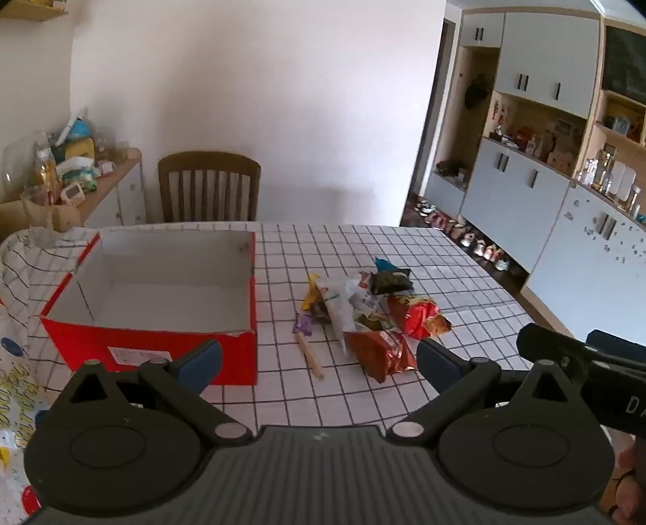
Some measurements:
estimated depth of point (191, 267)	455 millimeters.
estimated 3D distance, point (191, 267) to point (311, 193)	944 millimeters.
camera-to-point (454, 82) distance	2364 millimeters.
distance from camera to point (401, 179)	1392 millimeters.
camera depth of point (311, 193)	1321 millimeters.
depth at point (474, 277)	628 millimeters.
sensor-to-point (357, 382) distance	371 millimeters.
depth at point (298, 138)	1161 millimeters.
